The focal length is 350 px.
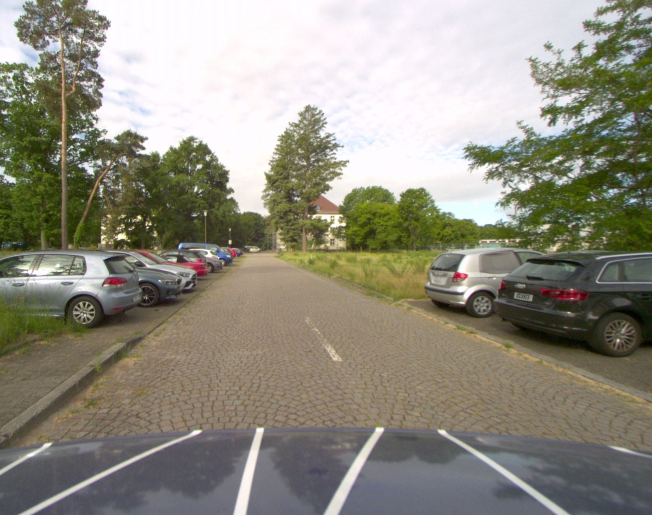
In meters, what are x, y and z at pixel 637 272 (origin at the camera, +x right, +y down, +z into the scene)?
(4.26, 0.21, 5.94)

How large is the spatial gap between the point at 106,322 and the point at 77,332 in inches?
19.7

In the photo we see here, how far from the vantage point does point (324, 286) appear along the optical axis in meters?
15.4

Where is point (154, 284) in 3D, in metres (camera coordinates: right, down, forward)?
(-4.49, 0.71, 8.55)

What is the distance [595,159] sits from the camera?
11.1 meters

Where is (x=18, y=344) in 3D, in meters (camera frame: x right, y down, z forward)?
(-4.47, 1.27, 4.41)

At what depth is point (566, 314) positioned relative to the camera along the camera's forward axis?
565 centimetres

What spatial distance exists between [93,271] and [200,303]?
4601mm

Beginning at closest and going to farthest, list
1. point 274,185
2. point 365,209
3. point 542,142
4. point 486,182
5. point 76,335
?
point 76,335 < point 486,182 < point 542,142 < point 274,185 < point 365,209

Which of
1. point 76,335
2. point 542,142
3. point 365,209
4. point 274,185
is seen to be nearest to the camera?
point 76,335

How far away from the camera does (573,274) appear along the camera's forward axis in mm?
5993

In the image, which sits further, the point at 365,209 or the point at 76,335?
the point at 365,209

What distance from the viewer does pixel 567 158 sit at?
11.3 meters

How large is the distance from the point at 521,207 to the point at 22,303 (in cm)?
1224

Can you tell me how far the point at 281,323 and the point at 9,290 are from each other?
5141 mm

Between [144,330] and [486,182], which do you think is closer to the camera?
[144,330]

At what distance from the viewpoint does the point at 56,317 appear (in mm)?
5620

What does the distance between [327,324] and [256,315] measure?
177cm

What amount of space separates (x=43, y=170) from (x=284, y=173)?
136ft

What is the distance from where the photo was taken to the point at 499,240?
1404 cm

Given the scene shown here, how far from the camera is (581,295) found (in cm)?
572

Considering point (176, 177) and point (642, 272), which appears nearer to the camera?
point (642, 272)

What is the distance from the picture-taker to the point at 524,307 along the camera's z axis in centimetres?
629
